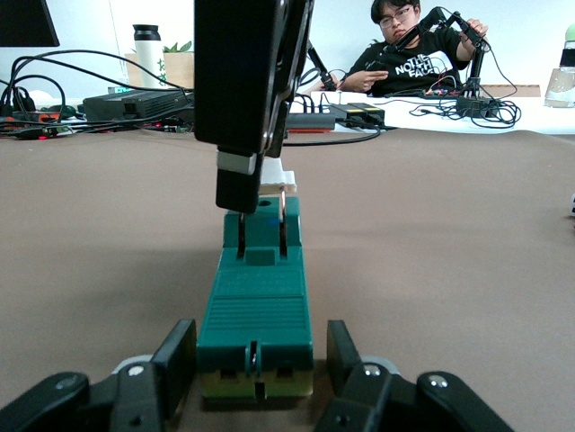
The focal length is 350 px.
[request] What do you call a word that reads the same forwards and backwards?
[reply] A palindrome.
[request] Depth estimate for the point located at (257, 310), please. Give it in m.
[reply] About 0.142 m from the camera.
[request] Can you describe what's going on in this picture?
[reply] A robot gripper is positioned around a green device on a brown surface, while a person wearing glasses sits behind a white table with cables and black equipment in the background.
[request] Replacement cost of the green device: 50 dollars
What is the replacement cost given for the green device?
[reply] The replacement cost given is 50 dollars.
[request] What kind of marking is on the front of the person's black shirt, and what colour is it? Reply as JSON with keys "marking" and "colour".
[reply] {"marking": "printed lettering", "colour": "white"}
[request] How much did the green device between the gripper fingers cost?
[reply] Can't tell from the photo.
